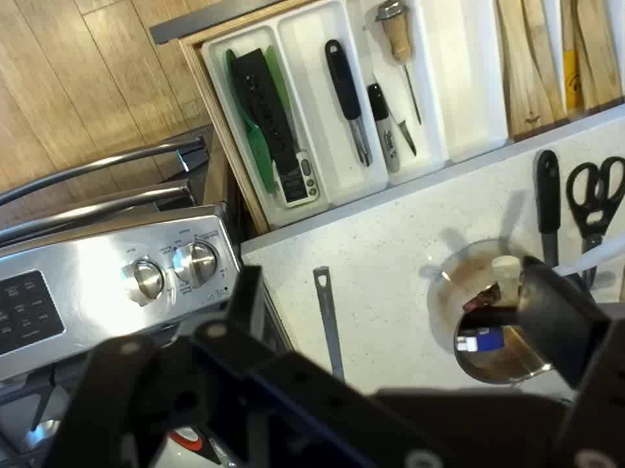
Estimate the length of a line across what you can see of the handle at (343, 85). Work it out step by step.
True size ~ 11.2 cm
Endpoints: (331, 39), (353, 119)
Size in the image = sqrt((353 - 331)**2 + (119 - 39)**2) = 83 px
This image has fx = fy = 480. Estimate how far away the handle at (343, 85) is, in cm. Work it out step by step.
Depth = focal length * true size / size in the image = 480 * 11.2 / 83 = 64.8 cm
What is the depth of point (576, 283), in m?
0.700
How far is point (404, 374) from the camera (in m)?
0.730
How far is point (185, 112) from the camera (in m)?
1.433
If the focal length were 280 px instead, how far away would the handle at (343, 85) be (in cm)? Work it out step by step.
Depth = focal length * true size / size in the image = 280 * 11.2 / 83 = 37.8 cm
